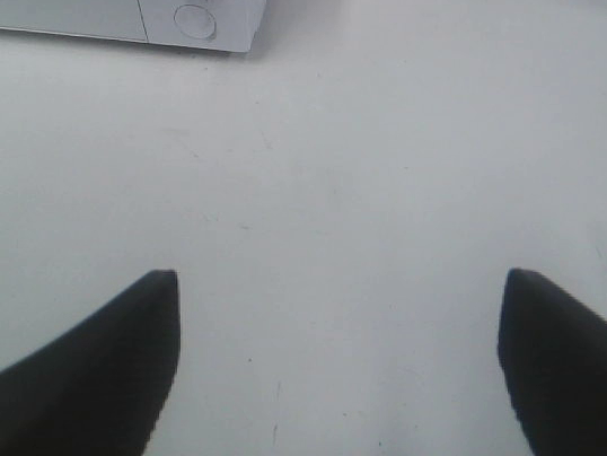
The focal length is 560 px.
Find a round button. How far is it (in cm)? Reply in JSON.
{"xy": [193, 20], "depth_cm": 49.3}
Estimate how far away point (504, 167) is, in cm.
47.3
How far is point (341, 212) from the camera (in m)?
0.432
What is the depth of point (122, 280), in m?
0.385
